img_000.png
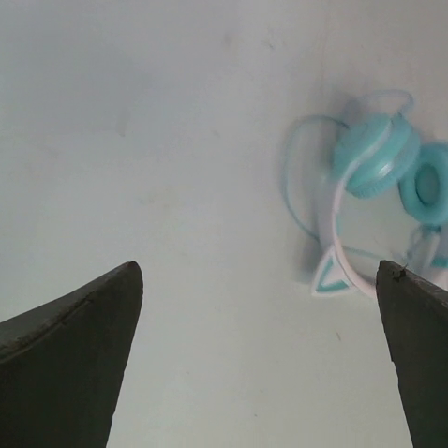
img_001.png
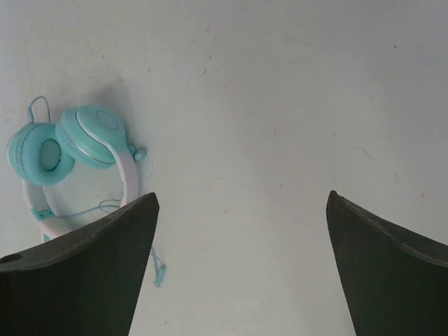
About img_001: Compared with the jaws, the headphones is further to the left in the image.
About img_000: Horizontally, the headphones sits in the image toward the right.
